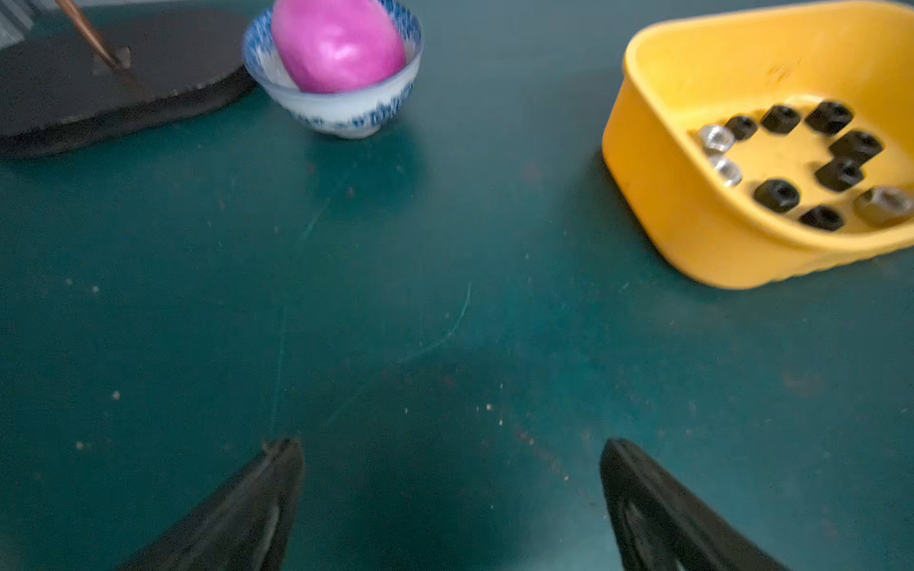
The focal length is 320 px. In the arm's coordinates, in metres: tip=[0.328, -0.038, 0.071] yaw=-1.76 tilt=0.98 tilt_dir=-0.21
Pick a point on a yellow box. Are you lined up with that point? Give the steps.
Yellow box: at (712, 68)
Spot straight below the gripper: (448, 461)
Gap right in the image ≈ 0.196 m
Gap up in the image ≈ 0.238 m
Image right, in the arm's axes = (cos(yaw), sin(yaw)) = (cos(-1.76), sin(-1.76)) = (-0.188, -0.982)
Image up, in the arm's axes = (-sin(yaw), cos(yaw)) = (0.982, -0.188)
Move = gap right × image right + gap up × image up = 0.196 × (-0.188, -0.982) + 0.238 × (0.982, -0.188) = (0.197, -0.237) m
New position = tip + move = (0.328, -0.038) + (0.197, -0.237) = (0.525, -0.275) m
Length of the move = √(0.197² + (-0.237)²) = 0.308 m
Lined up (within 0.02 m)? 0.308 ≥ 0.02, so no
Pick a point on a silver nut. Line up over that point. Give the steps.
Silver nut: at (715, 137)
Spot straight below the gripper: (448, 461)
Gap right in the image ≈ 0.200 m
Gap up in the image ≈ 0.198 m
Image right, in the arm's axes = (cos(yaw), sin(yaw)) = (cos(-1.76), sin(-1.76)) = (-0.188, -0.982)
Image up, in the arm's axes = (-sin(yaw), cos(yaw)) = (0.982, -0.188)
Move = gap right × image right + gap up × image up = 0.200 × (-0.188, -0.982) + 0.198 × (0.982, -0.188) = (0.157, -0.234) m
New position = tip + move = (0.328, -0.038) + (0.157, -0.234) = (0.485, -0.272) m
Length of the move = √(0.157² + (-0.234)²) = 0.282 m
Lined up to begin with (within 0.02 m)? 0.282 ≥ 0.02, so no
